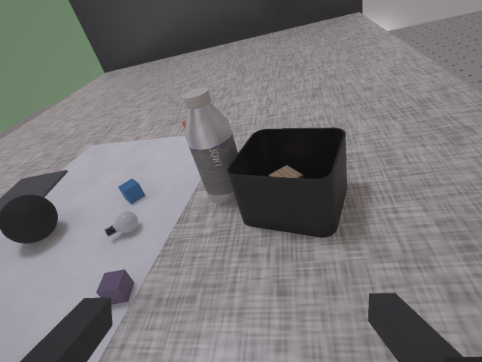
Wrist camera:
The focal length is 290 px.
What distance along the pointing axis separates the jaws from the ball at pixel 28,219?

~25.1 cm.

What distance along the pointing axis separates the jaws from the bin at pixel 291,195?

~15.9 cm.

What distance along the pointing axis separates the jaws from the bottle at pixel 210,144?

~21.7 cm.

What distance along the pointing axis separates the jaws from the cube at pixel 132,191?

~30.5 cm.

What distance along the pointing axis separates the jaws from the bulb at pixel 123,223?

~23.8 cm.

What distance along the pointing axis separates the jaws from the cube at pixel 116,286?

~15.0 cm.

